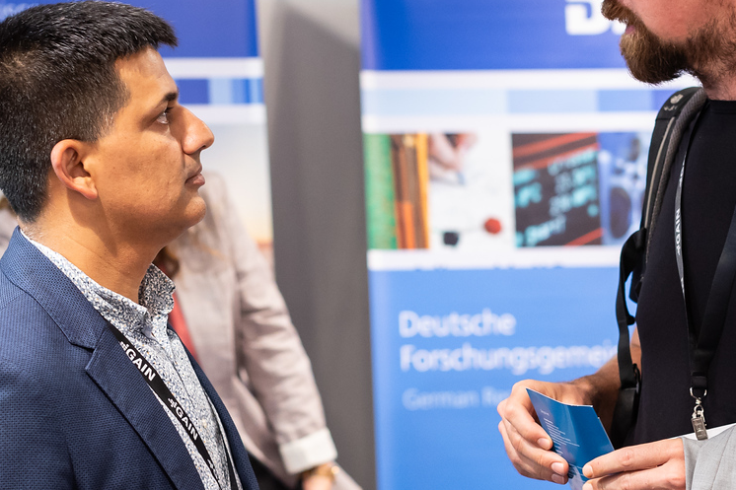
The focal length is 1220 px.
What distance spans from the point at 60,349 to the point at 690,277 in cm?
81

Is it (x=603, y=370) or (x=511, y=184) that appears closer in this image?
(x=603, y=370)

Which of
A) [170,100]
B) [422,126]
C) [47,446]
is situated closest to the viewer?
[47,446]

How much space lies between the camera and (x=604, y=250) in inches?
156

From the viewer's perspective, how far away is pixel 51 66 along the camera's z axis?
133 centimetres

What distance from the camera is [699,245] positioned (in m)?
1.59

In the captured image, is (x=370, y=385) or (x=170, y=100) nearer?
(x=170, y=100)

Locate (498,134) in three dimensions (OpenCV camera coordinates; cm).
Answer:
(41, -35, 389)

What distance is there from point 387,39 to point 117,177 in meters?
2.56

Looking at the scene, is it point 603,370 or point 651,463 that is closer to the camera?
point 651,463

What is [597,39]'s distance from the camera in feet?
13.1

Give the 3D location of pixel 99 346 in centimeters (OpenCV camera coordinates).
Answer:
(-28, 11, 127)

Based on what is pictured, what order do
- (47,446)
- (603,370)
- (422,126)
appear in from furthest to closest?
(422,126)
(603,370)
(47,446)

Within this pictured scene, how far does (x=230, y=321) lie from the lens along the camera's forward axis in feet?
11.5

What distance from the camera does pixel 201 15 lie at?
365cm

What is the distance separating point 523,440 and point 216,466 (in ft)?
1.57

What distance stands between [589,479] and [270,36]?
9.73 feet

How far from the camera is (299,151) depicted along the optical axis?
13.9ft

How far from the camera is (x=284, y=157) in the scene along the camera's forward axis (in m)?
4.23

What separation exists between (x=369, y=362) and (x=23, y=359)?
10.4ft

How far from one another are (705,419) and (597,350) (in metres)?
2.45

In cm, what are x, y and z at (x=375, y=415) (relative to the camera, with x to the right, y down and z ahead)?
(2, 54, 383)

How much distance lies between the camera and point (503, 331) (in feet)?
12.7
